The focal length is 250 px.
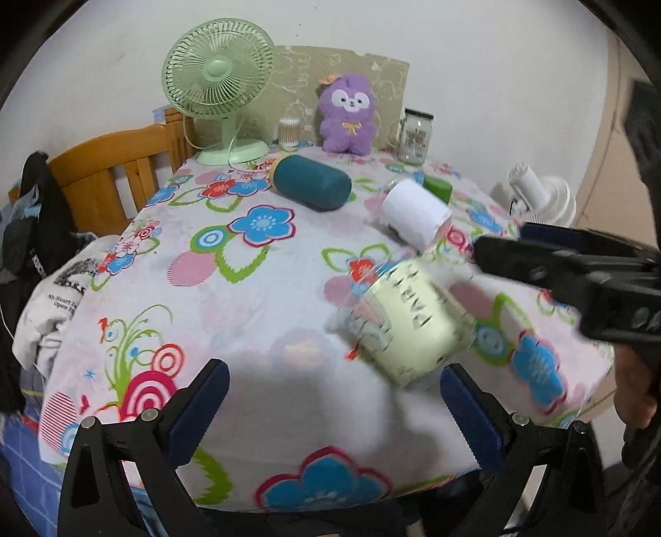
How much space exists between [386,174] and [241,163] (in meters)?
0.303

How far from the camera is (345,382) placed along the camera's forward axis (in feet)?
0.550

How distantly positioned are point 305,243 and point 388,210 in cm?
10.1

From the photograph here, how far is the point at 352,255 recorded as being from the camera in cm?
26.8

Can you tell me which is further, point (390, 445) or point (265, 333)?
point (265, 333)

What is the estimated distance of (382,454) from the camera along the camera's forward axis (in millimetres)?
132

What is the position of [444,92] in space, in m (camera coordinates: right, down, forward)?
(0.327, -0.574, 0.525)

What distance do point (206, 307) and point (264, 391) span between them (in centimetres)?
9.3

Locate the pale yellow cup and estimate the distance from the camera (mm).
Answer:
(407,320), 138 mm

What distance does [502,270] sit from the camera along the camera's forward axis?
9.4 cm

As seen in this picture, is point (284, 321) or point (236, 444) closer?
point (236, 444)

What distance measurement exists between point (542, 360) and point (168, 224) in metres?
0.479

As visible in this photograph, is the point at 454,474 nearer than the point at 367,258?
Yes

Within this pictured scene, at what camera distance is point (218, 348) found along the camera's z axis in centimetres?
17.5

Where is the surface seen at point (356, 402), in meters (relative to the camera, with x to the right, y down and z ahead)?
(0.016, 0.076, 0.157)

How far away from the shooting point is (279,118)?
0.549 meters

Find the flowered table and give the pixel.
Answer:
(256, 289)

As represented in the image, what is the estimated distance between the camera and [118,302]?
0.188 meters

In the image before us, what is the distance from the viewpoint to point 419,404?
0.158m
